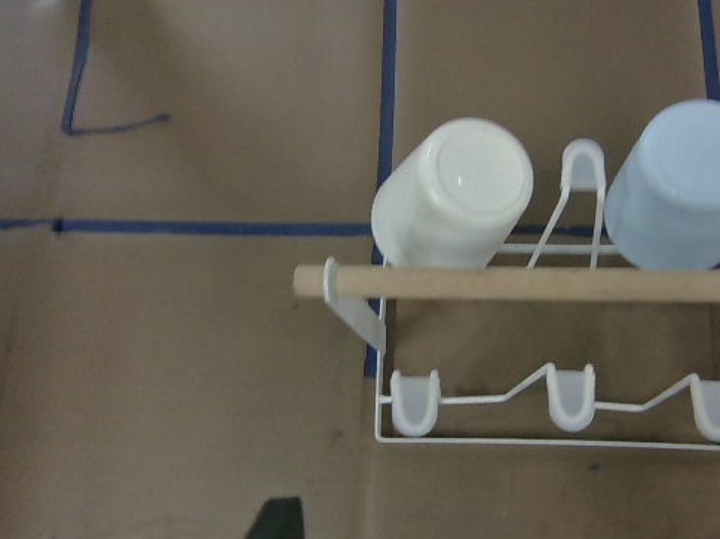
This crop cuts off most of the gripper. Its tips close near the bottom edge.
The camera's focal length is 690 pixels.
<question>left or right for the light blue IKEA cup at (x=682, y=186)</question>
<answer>Right</answer>
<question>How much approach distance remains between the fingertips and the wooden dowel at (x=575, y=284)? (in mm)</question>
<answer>Approx. 127 millimetres</answer>
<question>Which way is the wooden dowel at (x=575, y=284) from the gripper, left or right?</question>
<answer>Right</answer>
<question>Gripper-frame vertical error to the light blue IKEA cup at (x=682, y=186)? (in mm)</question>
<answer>Up by 79 millimetres</answer>
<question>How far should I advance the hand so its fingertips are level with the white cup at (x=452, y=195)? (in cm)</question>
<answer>Approx. 16.0 centimetres</answer>
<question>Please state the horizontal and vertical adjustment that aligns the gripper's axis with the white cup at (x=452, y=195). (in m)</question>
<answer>Left by 0.016 metres, then up by 0.074 metres</answer>
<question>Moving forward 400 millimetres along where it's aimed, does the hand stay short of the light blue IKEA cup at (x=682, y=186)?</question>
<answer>No</answer>
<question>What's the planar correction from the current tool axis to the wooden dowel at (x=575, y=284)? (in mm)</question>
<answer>Right by 36 millimetres, then up by 38 millimetres</answer>
